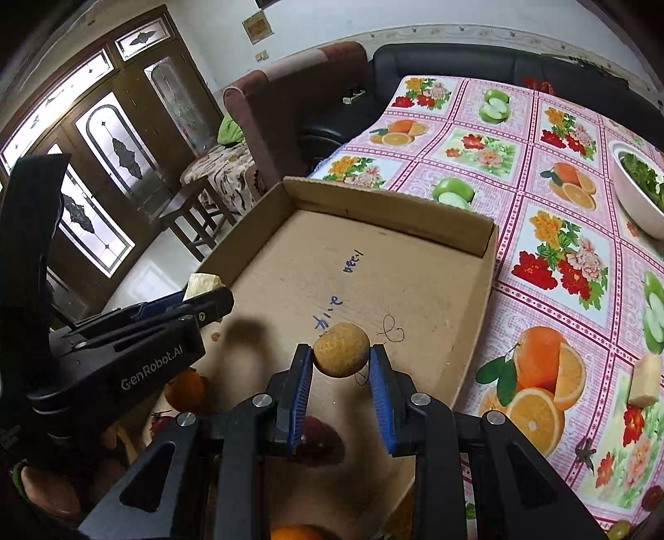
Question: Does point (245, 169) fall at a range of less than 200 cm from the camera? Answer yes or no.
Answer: yes

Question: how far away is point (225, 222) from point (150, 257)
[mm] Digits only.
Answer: 1233

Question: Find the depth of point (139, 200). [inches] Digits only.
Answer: 80.8

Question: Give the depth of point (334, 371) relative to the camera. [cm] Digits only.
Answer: 11.2

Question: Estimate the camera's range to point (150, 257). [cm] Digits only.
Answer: 216.6

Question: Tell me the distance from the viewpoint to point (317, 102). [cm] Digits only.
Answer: 111.4

